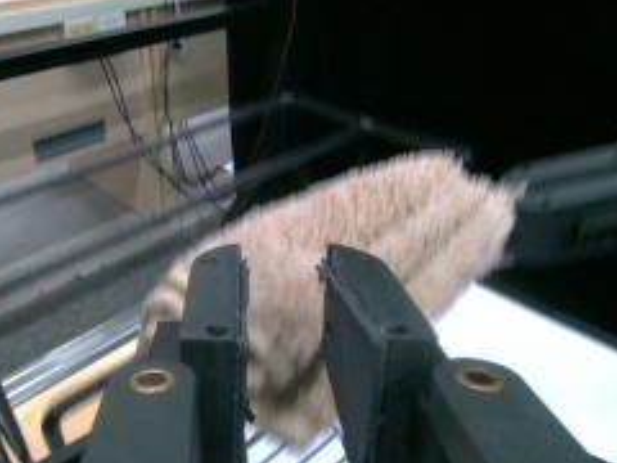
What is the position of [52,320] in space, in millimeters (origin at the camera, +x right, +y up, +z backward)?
(-664, -230, -1362)

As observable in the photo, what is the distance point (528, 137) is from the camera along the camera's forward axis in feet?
4.243

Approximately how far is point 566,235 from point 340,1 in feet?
4.409

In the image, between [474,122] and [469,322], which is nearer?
[469,322]

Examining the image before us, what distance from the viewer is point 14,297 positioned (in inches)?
55.89

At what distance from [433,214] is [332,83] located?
1384mm

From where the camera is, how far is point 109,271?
1552 millimetres

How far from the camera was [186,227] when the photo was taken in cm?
177.1

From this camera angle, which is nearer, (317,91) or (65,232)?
(317,91)

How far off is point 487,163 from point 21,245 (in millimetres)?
1327

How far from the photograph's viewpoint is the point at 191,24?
3.818 feet

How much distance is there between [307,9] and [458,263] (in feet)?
4.260

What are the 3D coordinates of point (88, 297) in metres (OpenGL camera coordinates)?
(-0.601, -0.179, -1.452)

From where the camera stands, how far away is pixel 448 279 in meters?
0.178

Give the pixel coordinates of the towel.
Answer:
(410, 225)

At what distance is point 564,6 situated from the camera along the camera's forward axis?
1.163 m

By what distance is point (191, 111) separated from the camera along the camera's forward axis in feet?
5.490

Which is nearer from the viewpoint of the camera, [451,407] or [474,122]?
[451,407]
